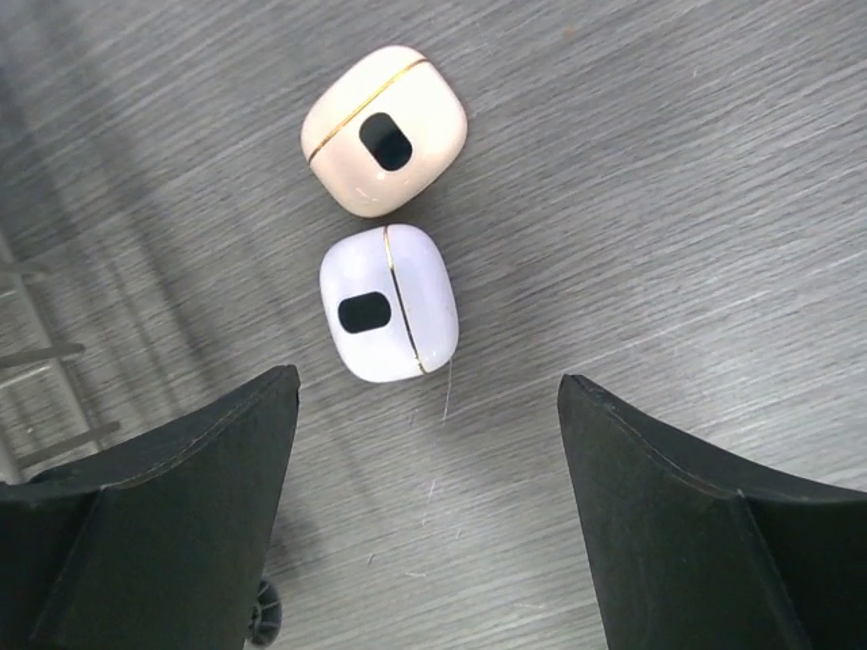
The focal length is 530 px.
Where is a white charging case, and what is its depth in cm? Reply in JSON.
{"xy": [384, 276], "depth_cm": 17.6}
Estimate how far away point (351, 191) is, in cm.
17.6
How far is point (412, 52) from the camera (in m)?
0.17
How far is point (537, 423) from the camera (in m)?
0.20
